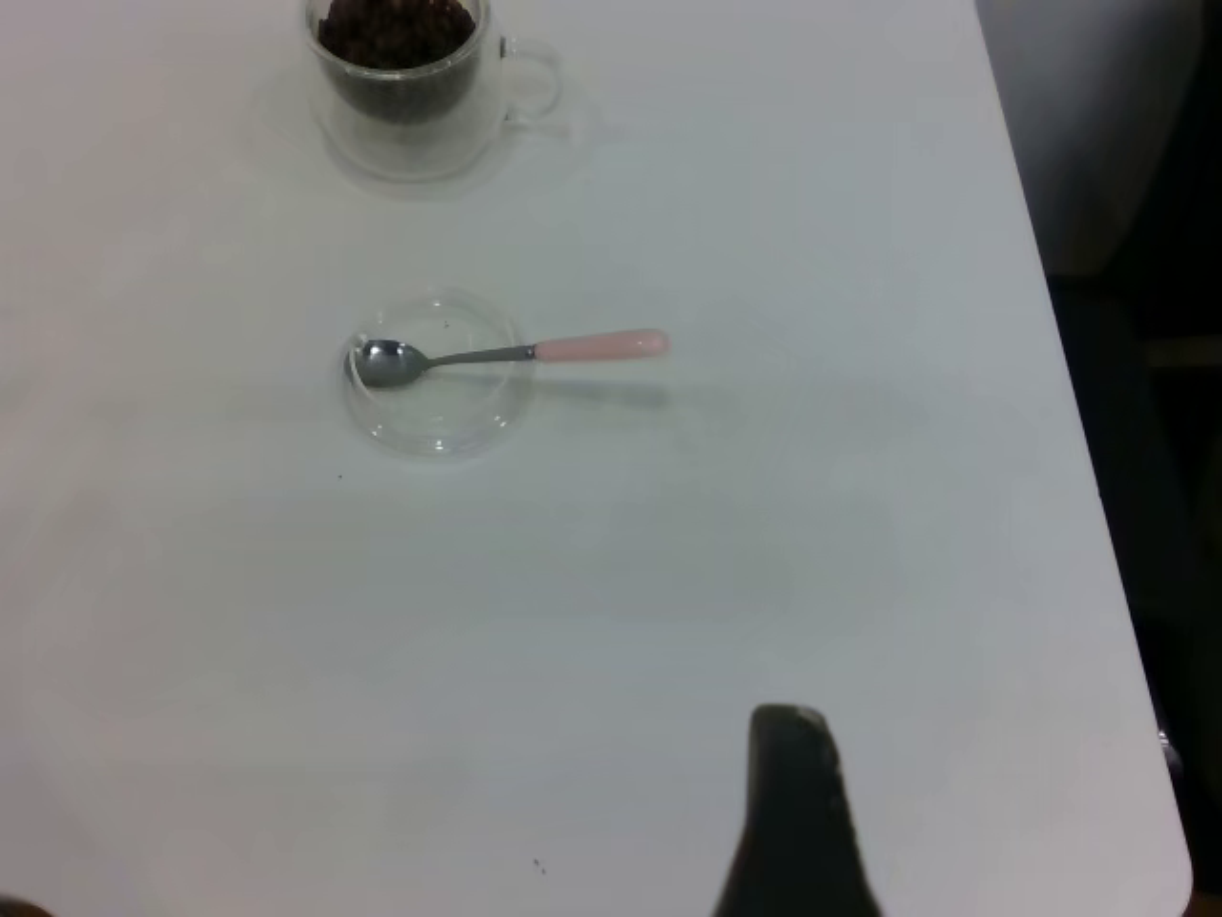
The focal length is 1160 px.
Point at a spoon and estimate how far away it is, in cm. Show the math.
Pixel: (388, 363)
Endpoints: (352, 365), (665, 353)
Size in pixels = √((665 − 352)² + (365 − 353)²) = 313 px
Physical size ≈ 14.2 cm
Depth = focal length × physical size ÷ size in pixels = 1160 × 14.2 ÷ 313 = 52.6 cm
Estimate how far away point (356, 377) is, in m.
0.524
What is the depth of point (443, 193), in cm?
58.1
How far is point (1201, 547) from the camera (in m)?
0.724
